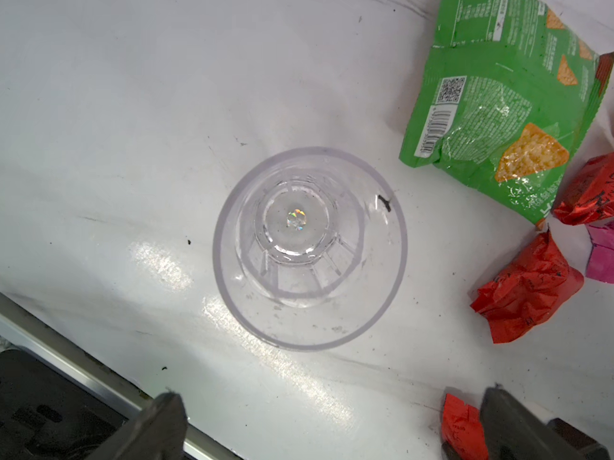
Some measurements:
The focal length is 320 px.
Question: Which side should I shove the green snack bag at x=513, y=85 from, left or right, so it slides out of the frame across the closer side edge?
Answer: Left

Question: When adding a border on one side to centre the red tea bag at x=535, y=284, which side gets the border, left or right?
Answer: Right

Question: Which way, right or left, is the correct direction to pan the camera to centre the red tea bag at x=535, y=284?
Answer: Right

